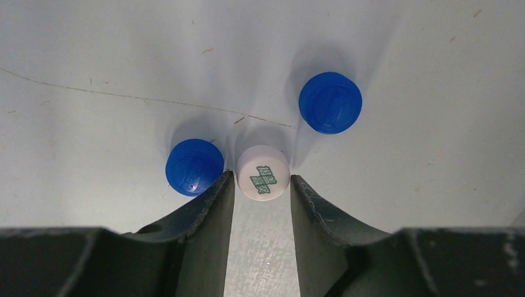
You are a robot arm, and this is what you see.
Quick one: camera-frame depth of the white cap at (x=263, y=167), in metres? 0.141
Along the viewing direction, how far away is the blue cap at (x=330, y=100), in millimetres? 131
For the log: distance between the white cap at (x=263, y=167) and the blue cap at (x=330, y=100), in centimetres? 4.8
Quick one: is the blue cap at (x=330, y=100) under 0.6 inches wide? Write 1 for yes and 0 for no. 0
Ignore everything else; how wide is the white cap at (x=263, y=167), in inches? 1.1
